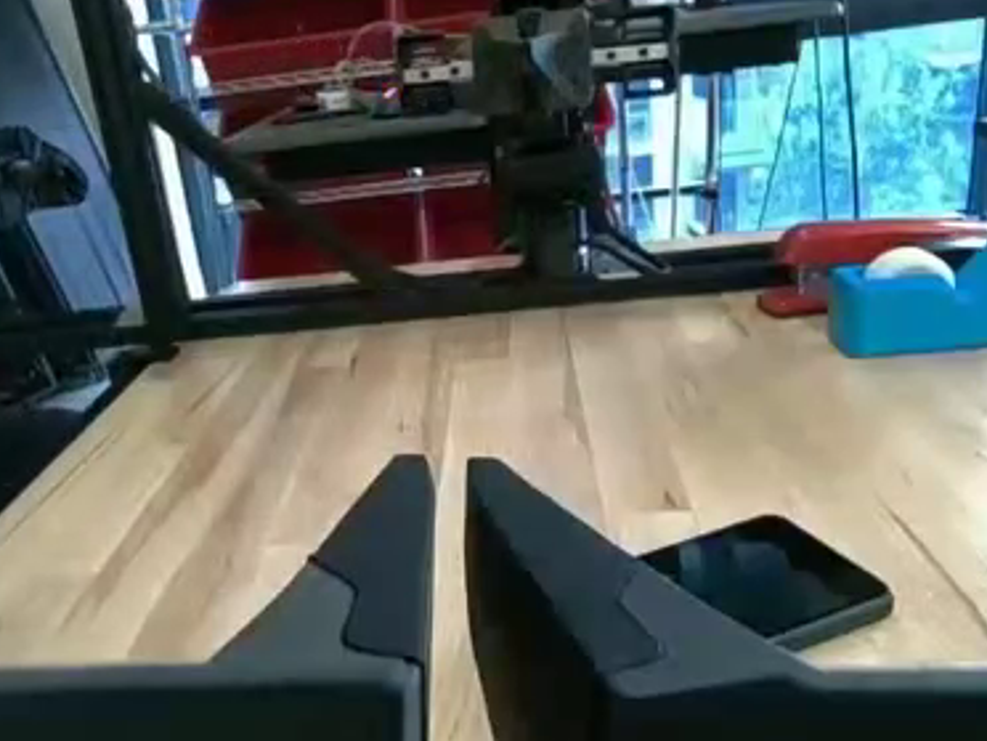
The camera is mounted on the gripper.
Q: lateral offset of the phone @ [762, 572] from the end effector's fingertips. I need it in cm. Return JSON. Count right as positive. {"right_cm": 15.3}
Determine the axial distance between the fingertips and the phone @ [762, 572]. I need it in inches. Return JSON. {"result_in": 8.6}
